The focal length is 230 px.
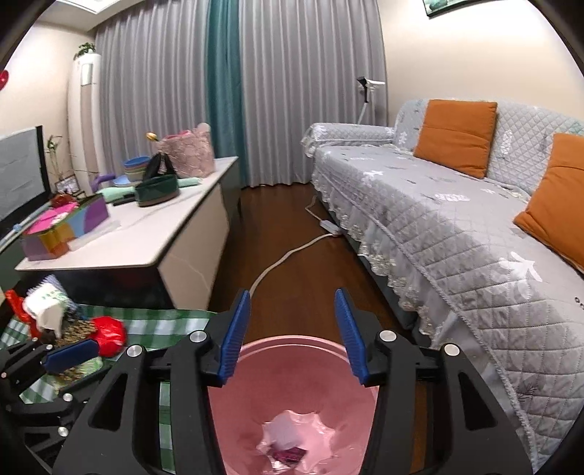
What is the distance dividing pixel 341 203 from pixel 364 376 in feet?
3.285

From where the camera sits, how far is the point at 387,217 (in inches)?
23.70

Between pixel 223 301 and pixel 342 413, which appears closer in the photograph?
pixel 342 413

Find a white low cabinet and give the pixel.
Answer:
(146, 234)

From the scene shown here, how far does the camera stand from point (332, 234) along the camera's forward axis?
1.178 m

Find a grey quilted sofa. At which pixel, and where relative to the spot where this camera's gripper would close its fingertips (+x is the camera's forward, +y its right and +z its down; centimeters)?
[438, 205], offset (29.5, 33.0, -11.5)

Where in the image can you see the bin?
[292,339]

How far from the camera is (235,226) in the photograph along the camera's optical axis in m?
1.371

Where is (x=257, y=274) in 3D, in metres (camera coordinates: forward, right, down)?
(0.925, -0.143, 0.147)

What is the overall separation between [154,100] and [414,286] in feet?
7.948

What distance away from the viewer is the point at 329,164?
3.770ft

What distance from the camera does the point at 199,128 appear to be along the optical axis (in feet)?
2.598

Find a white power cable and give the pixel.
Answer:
[283,259]

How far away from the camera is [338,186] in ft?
3.404

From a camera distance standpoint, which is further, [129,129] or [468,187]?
[129,129]

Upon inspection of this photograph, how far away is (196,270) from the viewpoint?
1.590 ft

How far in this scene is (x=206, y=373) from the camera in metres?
0.061

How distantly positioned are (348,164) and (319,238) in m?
0.428

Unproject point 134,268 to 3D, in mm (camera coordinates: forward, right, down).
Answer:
(283, -242, 43)

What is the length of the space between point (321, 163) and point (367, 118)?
0.977m

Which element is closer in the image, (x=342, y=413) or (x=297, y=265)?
(x=342, y=413)

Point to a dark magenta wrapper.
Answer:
(287, 455)
